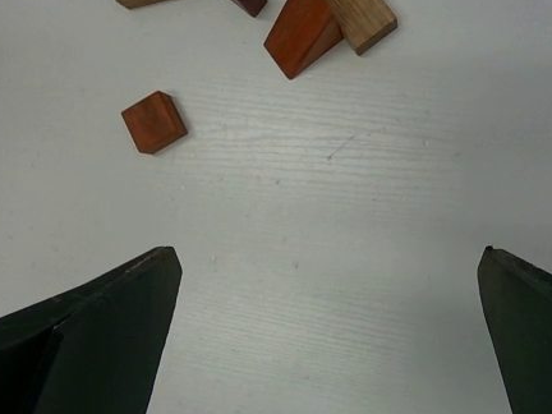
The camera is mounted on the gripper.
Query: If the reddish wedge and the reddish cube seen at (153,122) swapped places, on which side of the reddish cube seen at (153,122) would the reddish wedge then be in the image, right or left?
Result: Left.
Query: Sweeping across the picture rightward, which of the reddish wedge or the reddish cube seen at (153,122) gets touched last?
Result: The reddish wedge.
